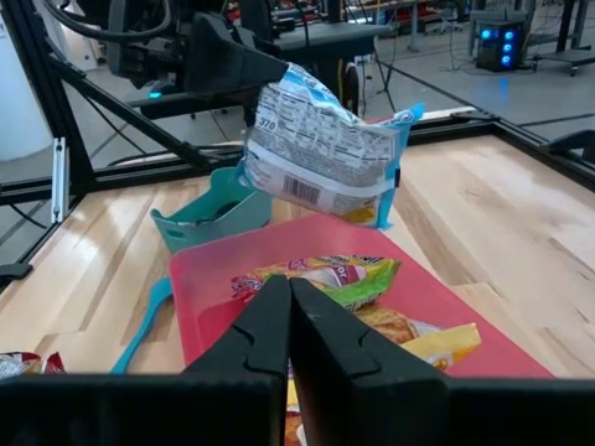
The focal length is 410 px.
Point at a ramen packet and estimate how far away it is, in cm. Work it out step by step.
Location: (332, 146)
Endpoints: (255, 120), (398, 168)
Size in the image = sqrt((398 - 255)^2 + (168 - 120)^2) = 151 px
Actual size ≈ 11.4 cm
Distance = focal length * actual size / size in the image = 410 * 11.4 / 151 = 31.0 cm
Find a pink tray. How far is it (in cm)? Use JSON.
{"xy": [226, 268], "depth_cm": 39.4}
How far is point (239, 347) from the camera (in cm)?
6.6
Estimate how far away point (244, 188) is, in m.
0.57
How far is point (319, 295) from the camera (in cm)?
9.0
